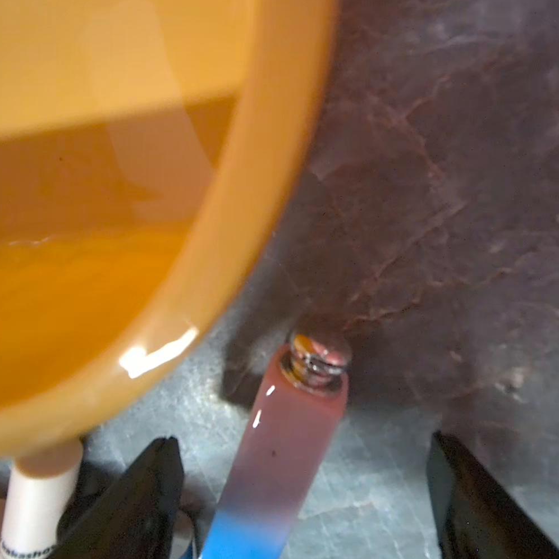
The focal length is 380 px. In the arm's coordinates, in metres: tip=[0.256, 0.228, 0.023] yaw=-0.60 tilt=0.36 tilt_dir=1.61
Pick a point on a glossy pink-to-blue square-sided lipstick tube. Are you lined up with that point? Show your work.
Glossy pink-to-blue square-sided lipstick tube: pixel (282, 459)
Going straight down, the gripper lands at: (302, 461)
Offset right in the image: about -0.004 m
Offset up in the image: about 0.004 m
Image right, in the arm's axes = (cos(yaw), sin(yaw)) = (cos(-0.60), sin(-0.60)) = (0.825, -0.565)
Image up, in the arm's axes = (-sin(yaw), cos(yaw)) = (0.565, 0.825)
Move = offset right * image right + offset up * image up = -0.004 * (0.825, -0.565) + 0.004 * (0.565, 0.825) = (-0.001, 0.006) m
Target = tip + move = (0.256, 0.228) + (-0.001, 0.006) = (0.255, 0.234) m
Distance to move = sqrt((-0.001)^2 + 0.006^2) = 0.006 m
Lined up (within 0.02 m)? 0.006 < 0.02, so yes
